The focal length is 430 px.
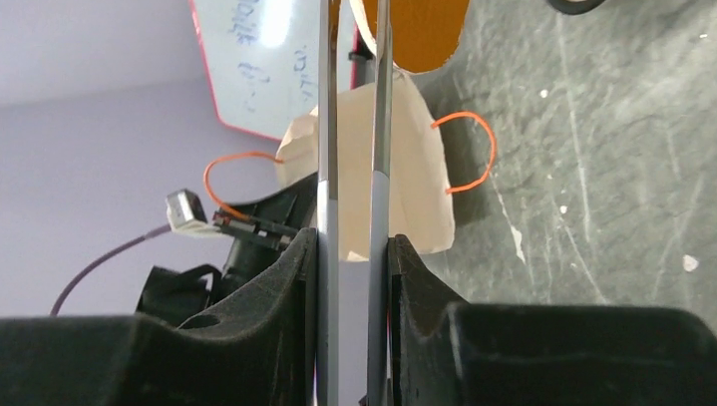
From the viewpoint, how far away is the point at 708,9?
0.207m

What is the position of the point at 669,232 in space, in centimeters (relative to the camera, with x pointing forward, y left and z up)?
(25.7, -19.2, -1.8)

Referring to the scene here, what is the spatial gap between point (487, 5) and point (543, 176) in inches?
6.44

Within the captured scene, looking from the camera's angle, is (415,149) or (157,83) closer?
(415,149)

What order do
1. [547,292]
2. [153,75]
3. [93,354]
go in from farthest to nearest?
1. [153,75]
2. [547,292]
3. [93,354]

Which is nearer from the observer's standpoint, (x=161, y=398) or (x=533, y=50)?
(x=161, y=398)

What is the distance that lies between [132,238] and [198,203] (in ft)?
1.498

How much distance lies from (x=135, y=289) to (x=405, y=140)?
655 mm

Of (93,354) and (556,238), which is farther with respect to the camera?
(556,238)

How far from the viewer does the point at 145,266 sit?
2.845 ft

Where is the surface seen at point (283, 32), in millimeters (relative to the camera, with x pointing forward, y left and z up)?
(726, 125, 287)

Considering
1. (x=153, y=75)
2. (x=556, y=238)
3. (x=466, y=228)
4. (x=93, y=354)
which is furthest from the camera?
(x=153, y=75)

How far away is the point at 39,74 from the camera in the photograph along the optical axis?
2.837 feet

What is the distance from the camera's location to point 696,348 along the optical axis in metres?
0.031

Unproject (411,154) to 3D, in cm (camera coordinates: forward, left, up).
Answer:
(47.8, -5.9, 5.4)

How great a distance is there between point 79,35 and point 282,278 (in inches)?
35.81

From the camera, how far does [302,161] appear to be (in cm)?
49.8

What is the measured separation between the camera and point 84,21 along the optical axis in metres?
0.770

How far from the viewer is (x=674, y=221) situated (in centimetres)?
25.2

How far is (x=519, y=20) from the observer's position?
34.6 centimetres

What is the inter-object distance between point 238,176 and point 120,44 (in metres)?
0.338

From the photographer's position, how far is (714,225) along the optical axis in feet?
0.749

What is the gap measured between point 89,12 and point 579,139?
0.820 meters
